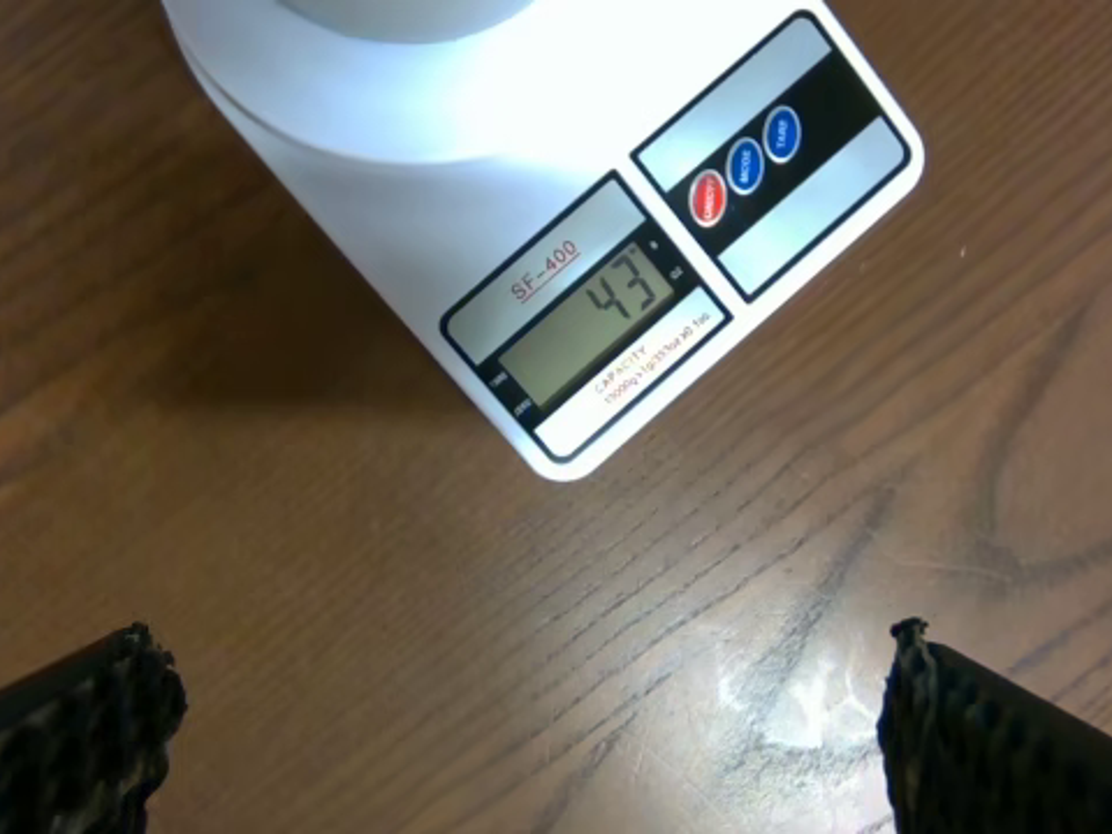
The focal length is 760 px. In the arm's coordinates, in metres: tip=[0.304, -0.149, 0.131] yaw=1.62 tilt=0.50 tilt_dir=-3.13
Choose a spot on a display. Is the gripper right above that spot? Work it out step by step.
Display: pixel (619, 297)
Where the gripper would land: (523, 544)
Offset right in the picture: about 0.027 m
Offset up in the picture: about 0.073 m
Picture right, in the arm's axes = (cos(yaw), sin(yaw)) = (cos(1.62), sin(1.62)) = (-0.049, 0.999)
Picture up, in the arm's axes = (-sin(yaw), cos(yaw)) = (-0.999, -0.049)
Move = offset right * picture right + offset up * picture up = 0.027 * (-0.049, 0.999) + 0.073 * (-0.999, -0.049) = (-0.074, 0.023) m
New position = tip + move = (0.304, -0.149) + (-0.074, 0.023) = (0.230, -0.126) m
Length of the move = sqrt((-0.074)^2 + 0.023^2) = 0.077 m
Lined up (within 0.02 m)? 0.077 >= 0.02, so no
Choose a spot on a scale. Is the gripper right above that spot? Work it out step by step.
Scale: pixel (589, 170)
Where the gripper would land: (523, 544)
Offset right in the picture: about 0.017 m
Offset up in the picture: about 0.108 m
Picture right, in the arm's axes = (cos(yaw), sin(yaw)) = (cos(1.62), sin(1.62)) = (-0.049, 0.999)
Picture up, in the arm's axes = (-sin(yaw), cos(yaw)) = (-0.999, -0.049)
Move = offset right * picture right + offset up * picture up = 0.017 * (-0.049, 0.999) + 0.108 * (-0.999, -0.049) = (-0.109, 0.012) m
New position = tip + move = (0.304, -0.149) + (-0.109, 0.012) = (0.195, -0.137) m
Length of the move = sqrt((-0.109)^2 + 0.012^2) = 0.110 m
Lined up (within 0.02 m)? 0.110 >= 0.02, so no
